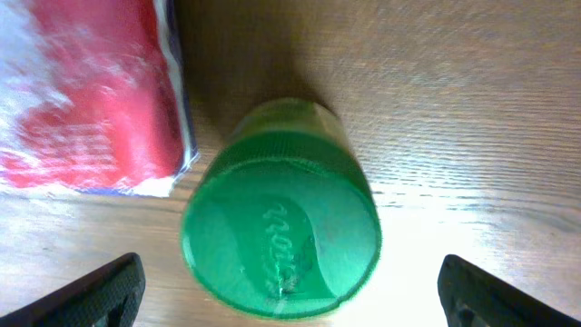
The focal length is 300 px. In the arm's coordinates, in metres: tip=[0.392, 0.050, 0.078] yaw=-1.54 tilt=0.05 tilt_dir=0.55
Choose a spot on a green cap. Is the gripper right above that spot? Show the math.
Green cap: pixel (281, 232)
Where the gripper would land: (287, 270)
Error right in the picture ≈ -0.001 m
Error up in the picture ≈ 0.019 m
Picture right, in the arm's axes = (cos(yaw), sin(yaw)) = (cos(-1.54), sin(-1.54)) = (0.031, -1.000)
Picture up, in the arm's axes = (-sin(yaw), cos(yaw)) = (1.000, 0.031)
Move = error right × picture right + error up × picture up = -0.001 × (0.031, -1.000) + 0.019 × (1.000, 0.031) = (0.019, 0.002) m
New position = tip + move = (0.392, 0.050) + (0.019, 0.002) = (0.411, 0.052) m
Distance to move = √(0.019² + 0.002²) = 0.019 m
Lined up (within 0.02 m)? 0.019 < 0.02, so yes
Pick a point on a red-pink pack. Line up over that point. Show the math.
Red-pink pack: pixel (97, 132)
Where the gripper would land: (287, 270)
Error right in the picture ≈ -0.071 m
Error up in the picture ≈ 0.037 m
Picture right, in the arm's axes = (cos(yaw), sin(yaw)) = (cos(-1.54), sin(-1.54)) = (0.031, -1.000)
Picture up, in the arm's axes = (-sin(yaw), cos(yaw)) = (1.000, 0.031)
Move = error right × picture right + error up × picture up = -0.071 × (0.031, -1.000) + 0.037 × (1.000, 0.031) = (0.035, 0.072) m
New position = tip + move = (0.392, 0.050) + (0.035, 0.072) = (0.427, 0.122) m
Distance to move = √(0.035² + 0.072²) = 0.080 m
Lined up before moving (within 0.02 m)? 0.080 ≥ 0.02, so no
